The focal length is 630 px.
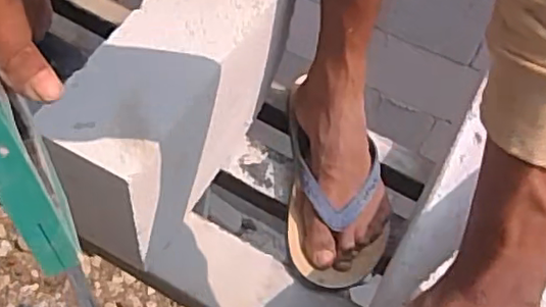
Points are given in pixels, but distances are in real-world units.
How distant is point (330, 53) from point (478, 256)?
0.35m

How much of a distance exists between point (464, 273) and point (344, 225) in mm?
302

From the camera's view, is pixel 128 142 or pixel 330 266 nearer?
pixel 128 142

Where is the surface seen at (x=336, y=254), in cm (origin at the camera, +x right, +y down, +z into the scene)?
(6.4, 10.4, 65.1)

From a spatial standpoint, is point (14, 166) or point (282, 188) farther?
point (282, 188)

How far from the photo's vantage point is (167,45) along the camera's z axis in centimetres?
54.9

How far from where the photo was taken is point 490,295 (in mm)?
348

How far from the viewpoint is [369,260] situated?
671 millimetres

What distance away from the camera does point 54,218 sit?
0.31 meters

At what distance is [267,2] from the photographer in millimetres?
597

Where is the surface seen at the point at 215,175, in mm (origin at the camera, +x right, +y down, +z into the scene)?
(-67, 26, 722)

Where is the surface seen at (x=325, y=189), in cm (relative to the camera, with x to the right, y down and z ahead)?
(5.3, 3.8, 66.4)

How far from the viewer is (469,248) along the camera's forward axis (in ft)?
1.17

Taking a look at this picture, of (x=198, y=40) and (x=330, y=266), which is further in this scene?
(x=330, y=266)

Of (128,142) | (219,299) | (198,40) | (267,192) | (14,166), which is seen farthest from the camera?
(267,192)

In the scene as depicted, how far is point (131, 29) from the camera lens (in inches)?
21.79

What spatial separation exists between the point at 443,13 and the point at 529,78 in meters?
1.22

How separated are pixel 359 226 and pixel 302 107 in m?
0.15

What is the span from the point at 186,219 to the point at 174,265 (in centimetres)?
5.2

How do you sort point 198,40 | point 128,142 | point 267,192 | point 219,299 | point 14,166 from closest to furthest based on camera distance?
point 14,166
point 128,142
point 198,40
point 219,299
point 267,192

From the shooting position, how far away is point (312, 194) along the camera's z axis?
664mm

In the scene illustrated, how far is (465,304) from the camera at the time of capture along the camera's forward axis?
351 millimetres

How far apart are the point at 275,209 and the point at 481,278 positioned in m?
0.38
